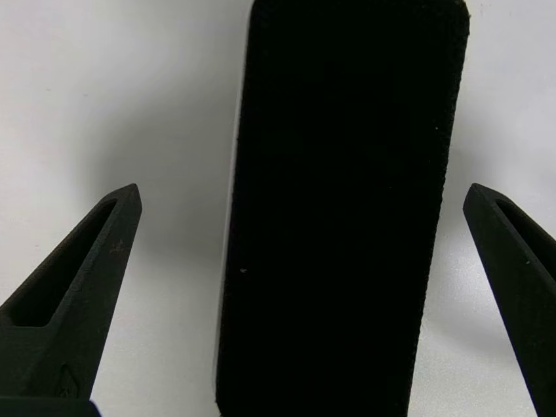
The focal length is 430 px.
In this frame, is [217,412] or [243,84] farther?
[217,412]

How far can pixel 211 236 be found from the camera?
14.3 centimetres

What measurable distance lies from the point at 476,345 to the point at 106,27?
6.46 inches

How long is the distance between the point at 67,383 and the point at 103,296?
0.074ft

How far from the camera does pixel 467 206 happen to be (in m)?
0.12

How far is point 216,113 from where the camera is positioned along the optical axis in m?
0.14

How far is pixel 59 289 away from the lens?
0.08 metres

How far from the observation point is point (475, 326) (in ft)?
0.49

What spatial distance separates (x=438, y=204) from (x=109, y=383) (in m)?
0.12

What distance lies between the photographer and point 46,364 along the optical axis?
0.07 meters

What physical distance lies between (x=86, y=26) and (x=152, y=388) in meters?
0.12

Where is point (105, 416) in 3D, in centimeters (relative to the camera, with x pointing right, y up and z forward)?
(-6.2, -7.4, 14.7)

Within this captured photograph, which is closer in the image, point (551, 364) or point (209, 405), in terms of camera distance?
point (551, 364)

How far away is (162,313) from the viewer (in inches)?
5.71

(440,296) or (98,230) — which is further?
(440,296)

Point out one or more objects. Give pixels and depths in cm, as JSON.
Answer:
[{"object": "eraser block", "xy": [339, 206], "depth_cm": 10.5}]

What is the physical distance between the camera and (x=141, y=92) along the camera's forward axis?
13.8 centimetres

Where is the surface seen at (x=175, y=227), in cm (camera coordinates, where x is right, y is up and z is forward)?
(-3.5, -0.7, 14.2)
